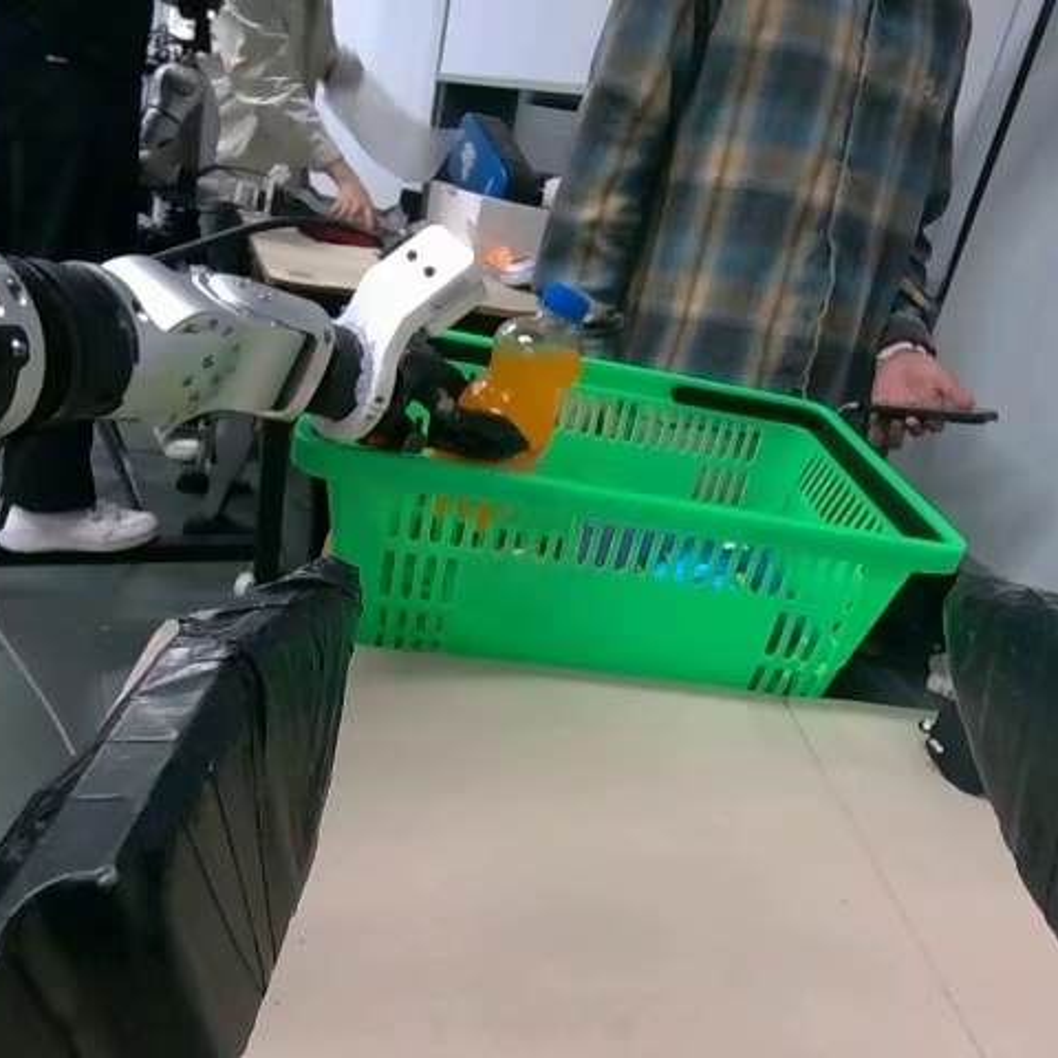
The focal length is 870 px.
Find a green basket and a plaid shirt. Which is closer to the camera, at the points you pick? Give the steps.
Green basket: at (754, 589), depth: about 55.6 cm
Plaid shirt: at (750, 232), depth: about 88.7 cm
Compare the depths: 55.6 < 88.7
Closer to the camera: green basket
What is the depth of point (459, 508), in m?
0.502
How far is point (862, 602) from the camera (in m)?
0.569
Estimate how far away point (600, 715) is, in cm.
51.4
